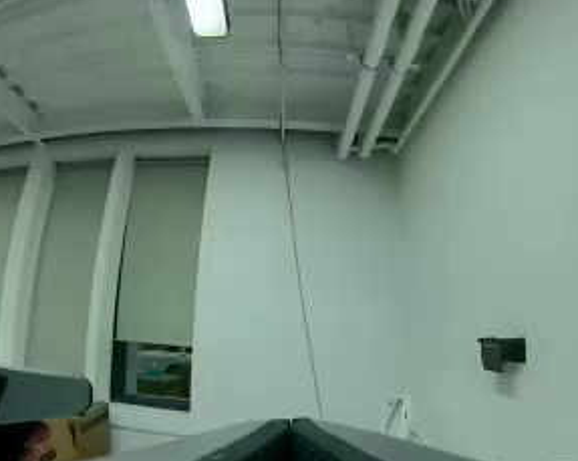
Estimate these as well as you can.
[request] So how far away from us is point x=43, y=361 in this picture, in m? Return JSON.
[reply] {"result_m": 2.071}
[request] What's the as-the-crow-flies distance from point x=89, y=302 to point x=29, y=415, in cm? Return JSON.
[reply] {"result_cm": 270.0}
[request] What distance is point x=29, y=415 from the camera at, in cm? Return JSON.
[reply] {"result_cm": 12.3}
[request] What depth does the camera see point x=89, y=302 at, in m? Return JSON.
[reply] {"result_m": 2.274}
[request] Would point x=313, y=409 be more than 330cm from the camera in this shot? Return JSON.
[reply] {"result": false}
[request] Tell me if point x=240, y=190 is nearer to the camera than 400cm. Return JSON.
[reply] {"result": true}
